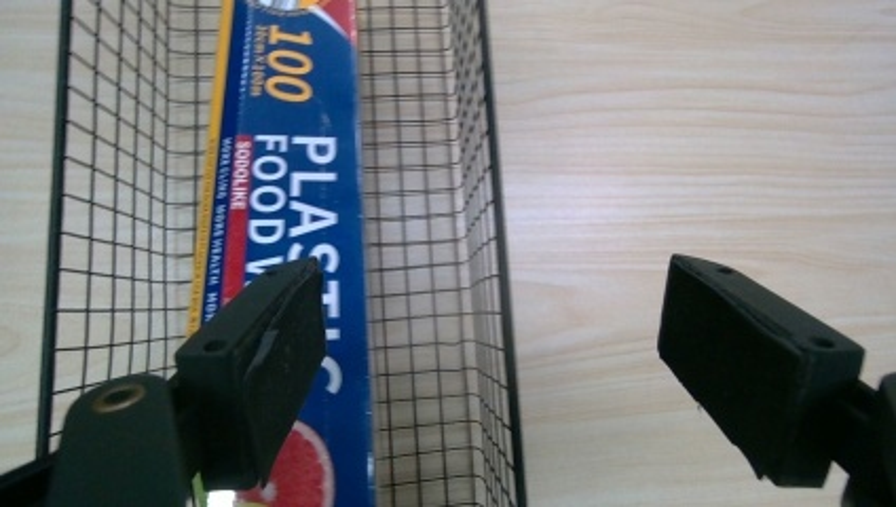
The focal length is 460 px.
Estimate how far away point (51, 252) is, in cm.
14.6
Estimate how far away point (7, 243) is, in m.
0.21
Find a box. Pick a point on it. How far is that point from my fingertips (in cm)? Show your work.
Where the fingertips would meet: pixel (487, 284), depth ≈ 11.4 cm
Box: pixel (282, 184), depth ≈ 14.1 cm
Ahead = object depth - fingertip depth = 14.1 - 11.4 = 2.7 cm
Right of the fingertips ≈ -6.1 cm
Down from the fingertips ≈ -2.9 cm
Straight-line distance = √(ahead² + right² + down²) = √(2.7² + (-6.1)² + (-2.9)²) = 7.3 cm
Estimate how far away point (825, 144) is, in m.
0.27
